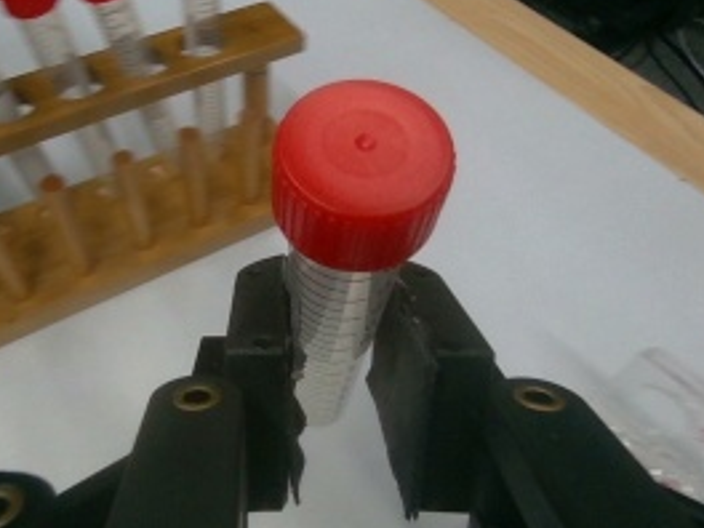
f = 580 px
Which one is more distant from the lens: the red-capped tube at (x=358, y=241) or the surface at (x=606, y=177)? The surface at (x=606, y=177)
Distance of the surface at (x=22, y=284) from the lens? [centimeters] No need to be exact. Approximately 24 centimeters
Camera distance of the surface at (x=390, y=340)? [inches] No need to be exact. Approximately 4 inches
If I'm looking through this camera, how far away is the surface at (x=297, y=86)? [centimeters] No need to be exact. Approximately 39 centimeters
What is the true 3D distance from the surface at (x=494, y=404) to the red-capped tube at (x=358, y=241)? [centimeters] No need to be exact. Approximately 3 centimeters
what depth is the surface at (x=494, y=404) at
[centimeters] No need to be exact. Approximately 7 centimeters
